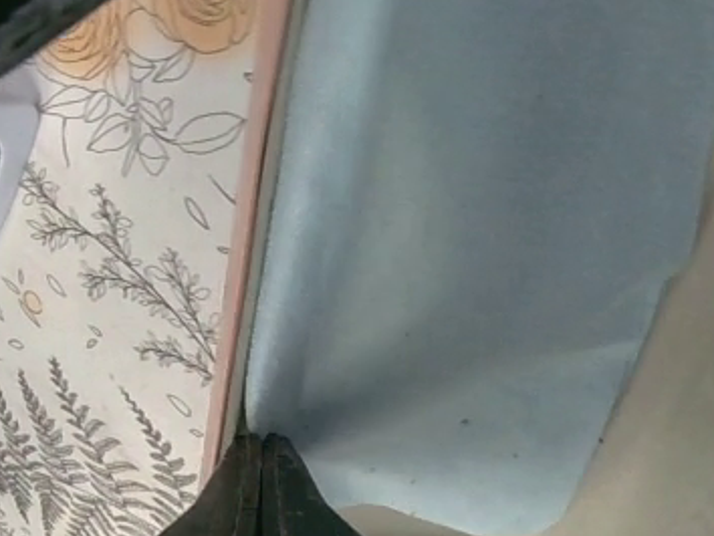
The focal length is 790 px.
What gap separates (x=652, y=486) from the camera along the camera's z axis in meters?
0.164

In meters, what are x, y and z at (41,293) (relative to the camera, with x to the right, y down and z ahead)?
(-0.095, 0.007, 0.230)

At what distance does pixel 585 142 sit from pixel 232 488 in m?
0.090

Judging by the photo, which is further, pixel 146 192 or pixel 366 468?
pixel 146 192

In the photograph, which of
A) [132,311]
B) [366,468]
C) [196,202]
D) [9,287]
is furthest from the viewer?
[9,287]

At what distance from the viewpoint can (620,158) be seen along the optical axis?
0.493 feet

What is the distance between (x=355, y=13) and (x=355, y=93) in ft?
0.047

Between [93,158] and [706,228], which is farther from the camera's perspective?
[93,158]

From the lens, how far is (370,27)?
153mm

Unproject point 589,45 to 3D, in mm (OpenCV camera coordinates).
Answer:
(39, -38, 145)

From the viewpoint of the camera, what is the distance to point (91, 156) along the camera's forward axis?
0.201m

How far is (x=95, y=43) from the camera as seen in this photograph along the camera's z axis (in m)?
0.188

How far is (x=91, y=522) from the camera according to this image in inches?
10.26

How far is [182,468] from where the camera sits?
22.7 cm

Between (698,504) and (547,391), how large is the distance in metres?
0.036

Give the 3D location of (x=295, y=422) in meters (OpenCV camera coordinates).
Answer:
(-0.012, 0.031, 0.155)

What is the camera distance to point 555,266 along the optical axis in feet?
0.520

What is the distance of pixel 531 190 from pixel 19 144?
0.134 metres

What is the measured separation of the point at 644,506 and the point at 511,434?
1.20 inches

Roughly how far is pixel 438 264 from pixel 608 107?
1.62 inches

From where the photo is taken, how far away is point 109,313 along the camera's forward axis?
0.218 metres

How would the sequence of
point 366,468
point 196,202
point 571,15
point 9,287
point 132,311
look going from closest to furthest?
point 571,15
point 366,468
point 196,202
point 132,311
point 9,287

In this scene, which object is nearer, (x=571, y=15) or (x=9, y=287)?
(x=571, y=15)
